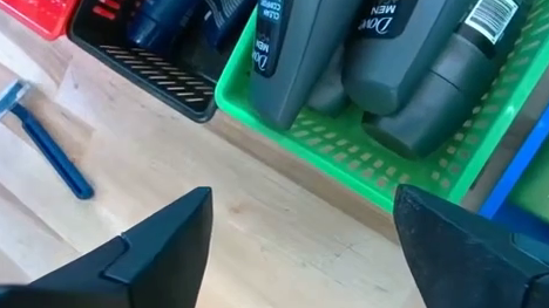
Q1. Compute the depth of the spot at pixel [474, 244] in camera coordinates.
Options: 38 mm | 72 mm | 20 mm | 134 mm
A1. 72 mm

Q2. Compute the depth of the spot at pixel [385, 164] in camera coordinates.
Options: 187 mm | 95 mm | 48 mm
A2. 187 mm

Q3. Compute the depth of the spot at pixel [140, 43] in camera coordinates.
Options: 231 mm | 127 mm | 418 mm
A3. 231 mm

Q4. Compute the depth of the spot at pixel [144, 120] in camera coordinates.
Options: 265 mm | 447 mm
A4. 265 mm

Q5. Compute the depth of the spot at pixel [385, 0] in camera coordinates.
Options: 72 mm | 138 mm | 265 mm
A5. 138 mm

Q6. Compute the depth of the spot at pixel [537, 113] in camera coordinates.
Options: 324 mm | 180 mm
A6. 180 mm

